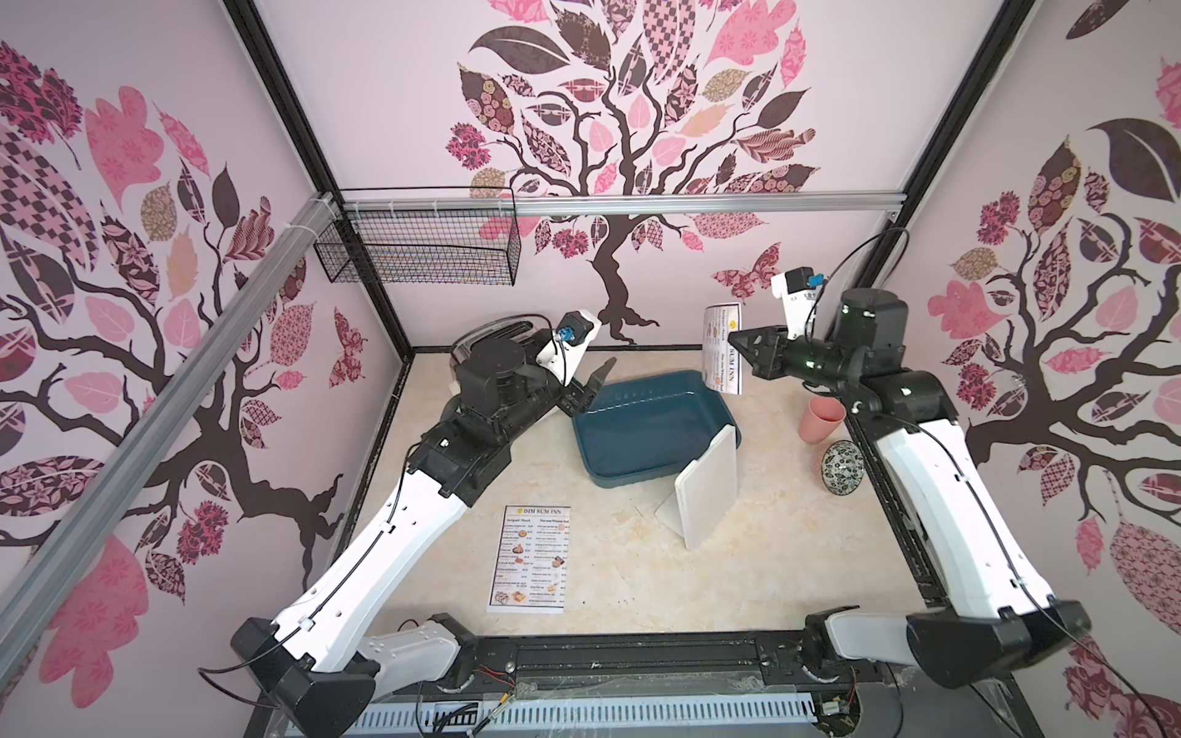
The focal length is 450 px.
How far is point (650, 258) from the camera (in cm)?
108.1
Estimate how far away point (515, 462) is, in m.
1.030
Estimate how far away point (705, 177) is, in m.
0.930
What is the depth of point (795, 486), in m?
0.976
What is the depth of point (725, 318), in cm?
68.9
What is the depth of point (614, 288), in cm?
115.2
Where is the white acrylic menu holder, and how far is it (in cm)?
(710, 480), 89.1 cm
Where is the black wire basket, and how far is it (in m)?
(473, 246), 0.817 m
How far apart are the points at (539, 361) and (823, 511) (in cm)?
72.1
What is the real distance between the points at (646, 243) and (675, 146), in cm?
22.2
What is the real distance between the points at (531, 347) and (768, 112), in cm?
66.4
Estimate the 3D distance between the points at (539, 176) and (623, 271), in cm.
30.8
